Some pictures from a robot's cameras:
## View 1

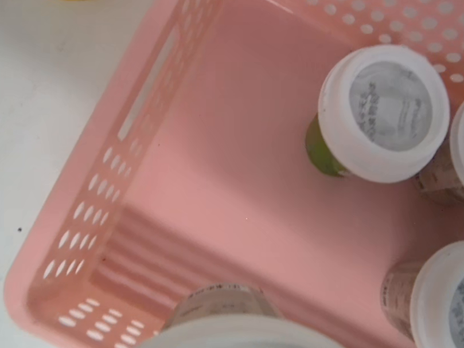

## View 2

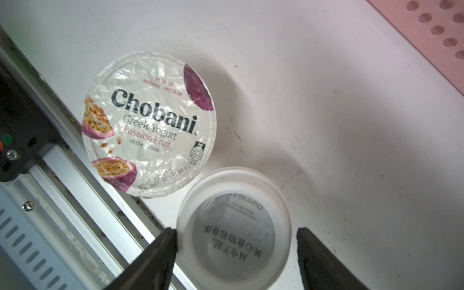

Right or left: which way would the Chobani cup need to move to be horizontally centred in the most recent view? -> right
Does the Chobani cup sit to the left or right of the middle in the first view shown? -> right
